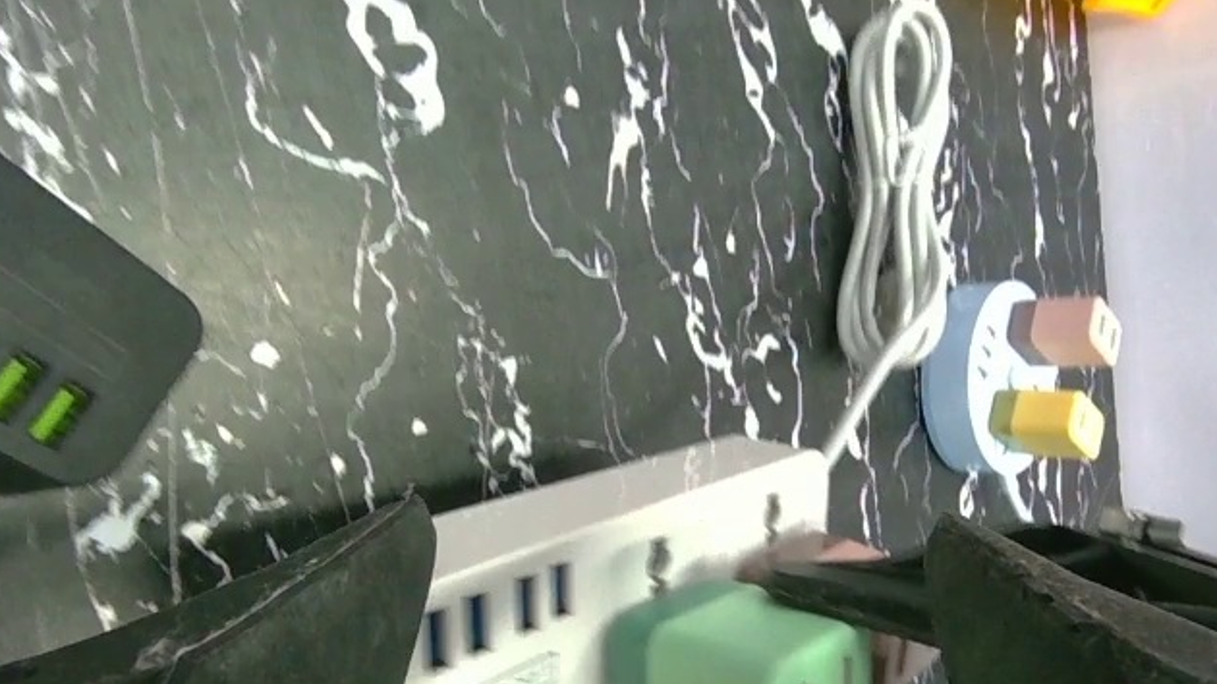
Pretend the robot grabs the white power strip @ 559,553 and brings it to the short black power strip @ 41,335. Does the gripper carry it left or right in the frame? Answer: left
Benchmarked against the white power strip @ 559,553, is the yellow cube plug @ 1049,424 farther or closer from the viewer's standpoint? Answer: farther
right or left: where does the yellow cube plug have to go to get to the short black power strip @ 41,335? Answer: left
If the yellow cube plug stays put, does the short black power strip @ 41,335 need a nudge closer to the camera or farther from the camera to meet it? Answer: farther
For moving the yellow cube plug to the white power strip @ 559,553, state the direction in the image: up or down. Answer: down
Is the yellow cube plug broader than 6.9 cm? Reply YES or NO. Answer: NO
